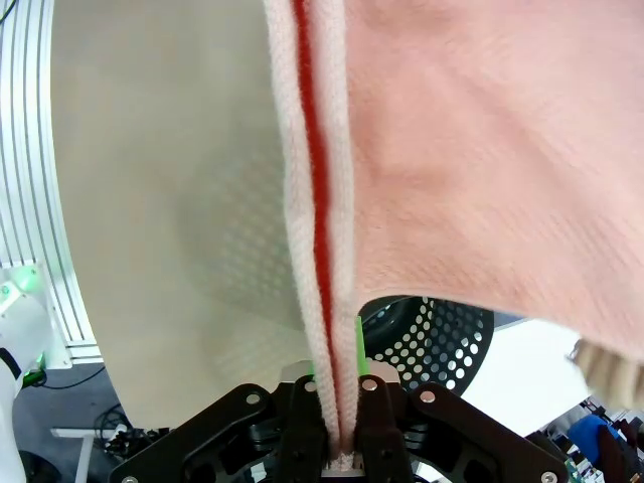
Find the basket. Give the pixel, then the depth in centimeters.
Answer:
(432,336), 56.9 centimeters

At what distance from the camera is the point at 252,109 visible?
446 mm

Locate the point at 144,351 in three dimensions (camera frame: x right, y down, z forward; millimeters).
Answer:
(-289, 168, 521)

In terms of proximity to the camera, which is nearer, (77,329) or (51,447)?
(77,329)

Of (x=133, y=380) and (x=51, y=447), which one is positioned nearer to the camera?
(x=133, y=380)

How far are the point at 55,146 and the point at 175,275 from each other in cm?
25.5

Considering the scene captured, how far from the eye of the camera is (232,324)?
21.64 inches

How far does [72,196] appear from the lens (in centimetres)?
41.2

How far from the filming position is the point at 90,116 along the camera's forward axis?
0.384 m

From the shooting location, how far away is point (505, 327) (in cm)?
76.9

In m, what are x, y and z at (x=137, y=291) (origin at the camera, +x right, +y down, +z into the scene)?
(-0.274, 0.064, 0.486)

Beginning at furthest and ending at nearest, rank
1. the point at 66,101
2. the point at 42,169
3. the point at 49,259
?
the point at 49,259
the point at 42,169
the point at 66,101

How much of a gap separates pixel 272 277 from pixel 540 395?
1012mm

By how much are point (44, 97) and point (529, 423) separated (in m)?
1.598

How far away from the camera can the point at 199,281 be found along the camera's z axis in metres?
0.509

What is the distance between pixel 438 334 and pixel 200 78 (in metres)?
0.516

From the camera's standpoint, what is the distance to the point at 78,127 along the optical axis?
384 millimetres

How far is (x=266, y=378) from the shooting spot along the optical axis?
60.6cm
